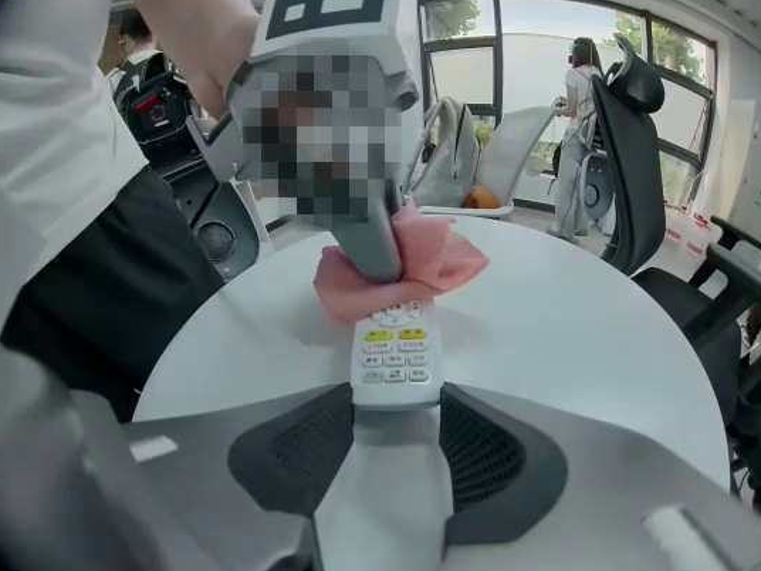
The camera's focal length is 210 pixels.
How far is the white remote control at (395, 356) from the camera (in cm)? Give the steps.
True size ≈ 5.0 cm
Endpoints: (352, 360), (440, 353)
Apparent size = √((440 − 352)² + (360 − 353)²) = 88 px
Distance from the camera = focal length × true size ÷ apparent size = 210 × 5.0 ÷ 88 = 11.9 cm
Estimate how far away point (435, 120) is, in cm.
59.6
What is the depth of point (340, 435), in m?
0.091
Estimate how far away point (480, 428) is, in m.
0.070
